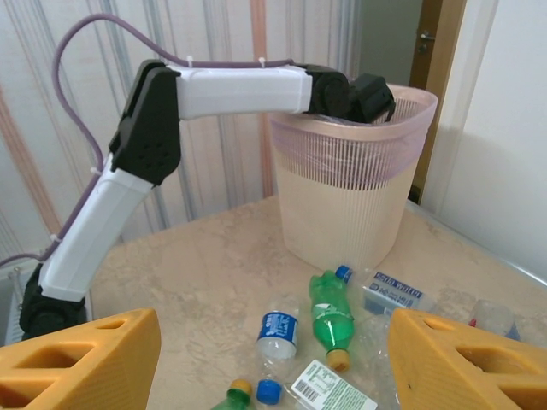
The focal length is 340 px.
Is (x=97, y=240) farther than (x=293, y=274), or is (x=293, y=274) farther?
(x=293, y=274)

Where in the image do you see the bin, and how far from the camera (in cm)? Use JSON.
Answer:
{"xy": [350, 205], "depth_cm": 53.2}

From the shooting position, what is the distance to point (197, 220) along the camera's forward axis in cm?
81.4

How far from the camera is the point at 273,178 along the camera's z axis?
95.5 centimetres

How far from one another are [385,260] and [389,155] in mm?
264

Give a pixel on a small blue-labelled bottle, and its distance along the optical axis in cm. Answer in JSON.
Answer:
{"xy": [275, 332], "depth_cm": 46.9}

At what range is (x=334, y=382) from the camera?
1.380ft

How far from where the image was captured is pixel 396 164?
49.9cm

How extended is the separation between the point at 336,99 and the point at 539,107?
41.9 cm

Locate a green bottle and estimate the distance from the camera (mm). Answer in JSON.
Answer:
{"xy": [329, 317], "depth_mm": 485}

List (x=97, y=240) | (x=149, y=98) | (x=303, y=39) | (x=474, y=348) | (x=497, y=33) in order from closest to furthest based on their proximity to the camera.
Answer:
1. (x=474, y=348)
2. (x=149, y=98)
3. (x=97, y=240)
4. (x=497, y=33)
5. (x=303, y=39)

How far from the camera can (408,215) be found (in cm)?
79.3

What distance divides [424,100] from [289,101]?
0.928 ft

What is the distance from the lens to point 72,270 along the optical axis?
427 mm

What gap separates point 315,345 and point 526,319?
0.34 m

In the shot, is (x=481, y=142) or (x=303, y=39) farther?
(x=303, y=39)

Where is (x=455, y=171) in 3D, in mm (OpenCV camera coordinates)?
(436, -75, 790)

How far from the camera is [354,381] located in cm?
46.0

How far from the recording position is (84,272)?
1.427 feet

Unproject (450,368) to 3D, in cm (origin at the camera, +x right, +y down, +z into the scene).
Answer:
(3.4, 3.1, 6.3)
